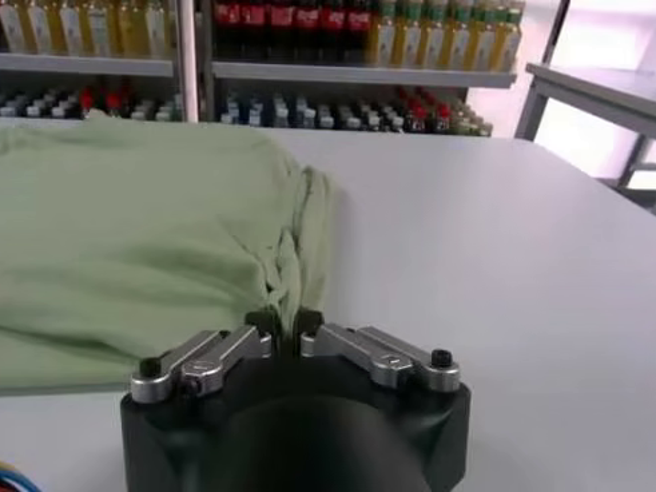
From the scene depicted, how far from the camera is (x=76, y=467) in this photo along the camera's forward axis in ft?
0.49

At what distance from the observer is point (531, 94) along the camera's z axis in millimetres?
1213

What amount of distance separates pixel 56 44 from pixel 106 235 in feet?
3.83

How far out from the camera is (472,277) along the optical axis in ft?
0.92

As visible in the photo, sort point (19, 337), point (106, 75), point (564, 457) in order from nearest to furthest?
point (564, 457), point (19, 337), point (106, 75)

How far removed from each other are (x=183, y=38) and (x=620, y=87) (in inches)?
38.39

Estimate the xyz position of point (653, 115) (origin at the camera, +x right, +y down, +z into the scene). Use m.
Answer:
(0.598, -0.239, 0.856)

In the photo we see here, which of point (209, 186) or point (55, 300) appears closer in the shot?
point (55, 300)

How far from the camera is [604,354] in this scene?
0.762 feet

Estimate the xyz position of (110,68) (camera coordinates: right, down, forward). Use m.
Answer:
(-0.588, -0.477, 1.155)

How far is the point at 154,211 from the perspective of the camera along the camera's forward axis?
0.30 meters

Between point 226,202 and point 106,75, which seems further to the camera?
point 106,75

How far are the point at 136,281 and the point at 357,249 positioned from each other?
0.456 ft

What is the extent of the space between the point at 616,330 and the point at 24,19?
4.647 ft

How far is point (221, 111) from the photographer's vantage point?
54.21 inches

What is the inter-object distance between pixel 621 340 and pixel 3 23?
4.748ft

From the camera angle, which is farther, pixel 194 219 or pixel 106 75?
pixel 106 75

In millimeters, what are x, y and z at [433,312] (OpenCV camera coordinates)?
(57, 36, 247)

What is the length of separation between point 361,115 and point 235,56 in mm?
437

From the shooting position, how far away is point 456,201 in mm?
375

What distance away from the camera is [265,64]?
47.84 inches

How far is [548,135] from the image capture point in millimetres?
2204

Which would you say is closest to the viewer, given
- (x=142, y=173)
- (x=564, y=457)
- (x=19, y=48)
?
(x=564, y=457)
